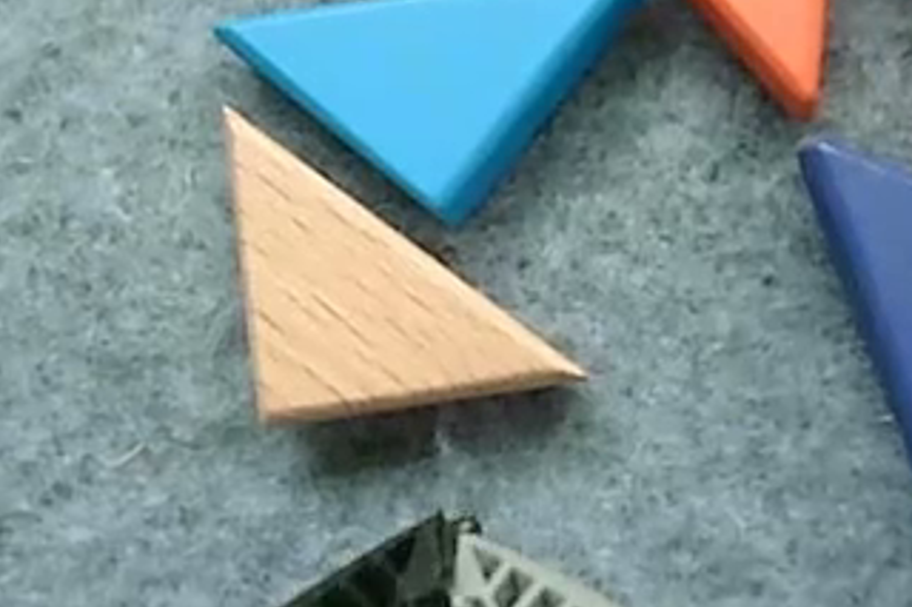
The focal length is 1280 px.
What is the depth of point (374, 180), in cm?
14.4
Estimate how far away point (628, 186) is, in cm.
14.0
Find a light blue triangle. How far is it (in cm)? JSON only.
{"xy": [443, 81], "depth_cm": 13.4}
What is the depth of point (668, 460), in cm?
13.6
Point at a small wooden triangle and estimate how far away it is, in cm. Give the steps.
Location: (366, 326)
Opposite edges: (272, 421), (406, 240)
Size in the image = √((406 - 272)² + (421 - 240)²) = 225 px
True size ≈ 2.3 cm
Distance from the camera = focal length × true size / size in the image = 1280 × 2.3 / 225 = 13.1 cm
